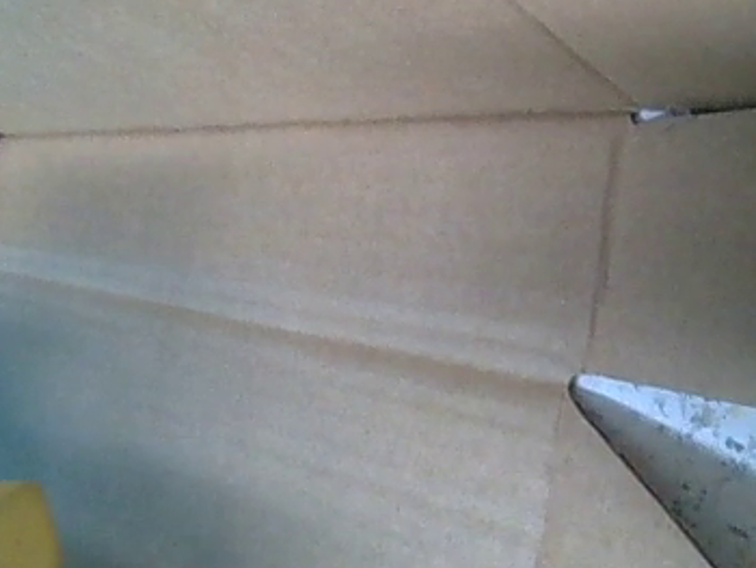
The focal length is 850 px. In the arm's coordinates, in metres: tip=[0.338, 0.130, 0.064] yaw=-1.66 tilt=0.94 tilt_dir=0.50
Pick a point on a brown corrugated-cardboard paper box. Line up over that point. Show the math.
Brown corrugated-cardboard paper box: pixel (322, 204)
Going straight down, the gripper lands at: (675, 502)
Gap right in the picture ≈ -0.082 m
Gap up in the picture ≈ 0.064 m
Picture right, in the arm's axes = (cos(yaw), sin(yaw)) = (cos(-1.66), sin(-1.66)) = (-0.089, -0.996)
Picture up, in the arm's axes = (-sin(yaw), cos(yaw)) = (0.996, -0.089)
Move = gap right × picture right + gap up × picture up = -0.082 × (-0.089, -0.996) + 0.064 × (0.996, -0.089) = (0.071, 0.076) m
Goal = tip + move = (0.338, 0.130) + (0.071, 0.076) = (0.409, 0.206) m
Length of the move = √(0.071² + 0.076²) = 0.104 m
Lined up to begin with (within 0.02 m)? 0.104 ≥ 0.02, so no
